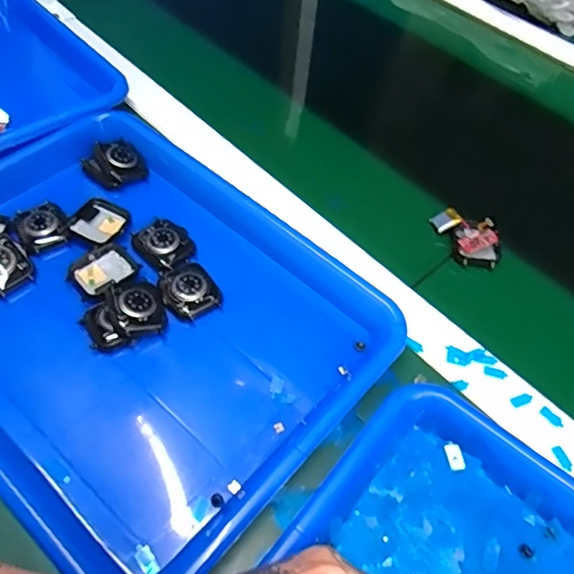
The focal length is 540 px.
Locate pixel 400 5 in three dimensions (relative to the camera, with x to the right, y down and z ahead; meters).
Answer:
(0.164, -0.406, 0.776)

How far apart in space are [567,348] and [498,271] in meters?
0.077

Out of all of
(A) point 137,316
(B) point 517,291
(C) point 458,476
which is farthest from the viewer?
(B) point 517,291

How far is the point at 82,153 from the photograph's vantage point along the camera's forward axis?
18.06 inches

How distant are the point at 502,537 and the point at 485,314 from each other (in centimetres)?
18.5

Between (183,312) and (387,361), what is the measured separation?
144mm

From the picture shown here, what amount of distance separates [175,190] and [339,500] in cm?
28.2

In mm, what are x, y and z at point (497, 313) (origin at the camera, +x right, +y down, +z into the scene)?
(171, 22, 436)

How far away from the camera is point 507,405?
0.363 meters

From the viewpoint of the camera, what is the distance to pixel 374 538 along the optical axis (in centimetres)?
30.5

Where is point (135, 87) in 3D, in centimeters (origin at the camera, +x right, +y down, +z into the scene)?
(-15.3, -20.1, 54.3)

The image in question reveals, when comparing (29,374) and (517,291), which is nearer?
(29,374)

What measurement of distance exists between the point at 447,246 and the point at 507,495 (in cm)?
20.5

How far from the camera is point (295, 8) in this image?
34.51 inches

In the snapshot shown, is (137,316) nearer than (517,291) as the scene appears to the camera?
Yes

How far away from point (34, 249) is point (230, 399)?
0.621 feet

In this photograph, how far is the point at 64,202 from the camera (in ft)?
1.518

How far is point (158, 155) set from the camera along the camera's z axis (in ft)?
1.579

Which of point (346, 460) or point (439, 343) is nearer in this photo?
point (346, 460)

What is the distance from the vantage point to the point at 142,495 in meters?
0.310

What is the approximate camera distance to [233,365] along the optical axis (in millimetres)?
366

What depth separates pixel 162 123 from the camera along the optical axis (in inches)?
20.27

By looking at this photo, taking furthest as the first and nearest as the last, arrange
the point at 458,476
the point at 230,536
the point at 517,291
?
1. the point at 517,291
2. the point at 458,476
3. the point at 230,536
